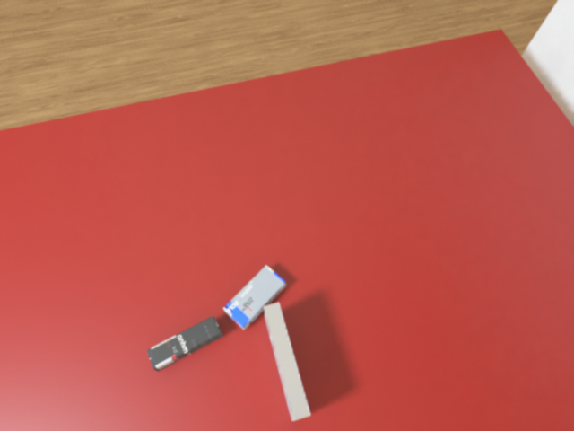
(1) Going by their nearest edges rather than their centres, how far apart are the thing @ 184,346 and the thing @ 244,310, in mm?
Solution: About 11 millimetres.
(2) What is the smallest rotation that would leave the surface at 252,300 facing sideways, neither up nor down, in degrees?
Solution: About 90 deg.
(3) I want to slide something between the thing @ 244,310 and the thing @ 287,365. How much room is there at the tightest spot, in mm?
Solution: About 7 millimetres.
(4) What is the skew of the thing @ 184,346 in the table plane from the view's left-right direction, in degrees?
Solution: About 29 deg.
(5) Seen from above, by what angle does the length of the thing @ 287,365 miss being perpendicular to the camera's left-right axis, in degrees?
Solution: About 19 deg.
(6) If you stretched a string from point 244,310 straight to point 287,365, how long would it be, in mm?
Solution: About 75 millimetres.
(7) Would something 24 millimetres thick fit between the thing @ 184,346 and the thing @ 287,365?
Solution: Yes.
